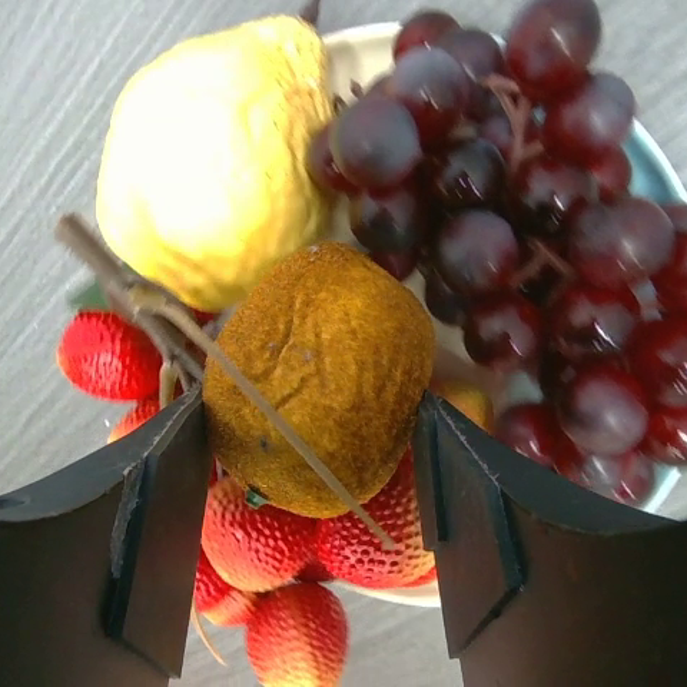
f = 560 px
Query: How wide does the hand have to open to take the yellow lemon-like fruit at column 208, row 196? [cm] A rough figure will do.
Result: 5 cm
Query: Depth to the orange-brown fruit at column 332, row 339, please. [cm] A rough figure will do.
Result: 13 cm
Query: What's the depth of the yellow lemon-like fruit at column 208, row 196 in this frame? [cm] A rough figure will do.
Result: 15 cm
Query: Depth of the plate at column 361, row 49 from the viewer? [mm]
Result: 184 mm
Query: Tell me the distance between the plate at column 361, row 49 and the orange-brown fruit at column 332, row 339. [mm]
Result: 112 mm
